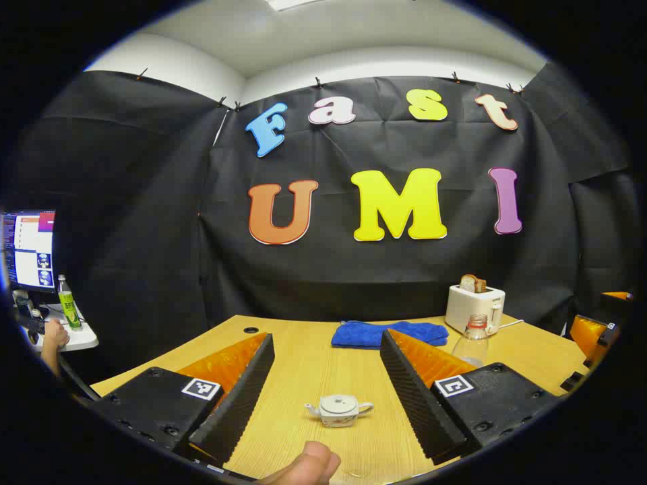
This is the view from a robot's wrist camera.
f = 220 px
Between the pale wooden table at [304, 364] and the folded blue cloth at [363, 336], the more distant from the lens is the folded blue cloth.
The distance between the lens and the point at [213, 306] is 34in.
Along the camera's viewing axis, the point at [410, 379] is 3in out.
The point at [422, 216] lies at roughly 28in from the camera.
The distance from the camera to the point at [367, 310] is 29in.
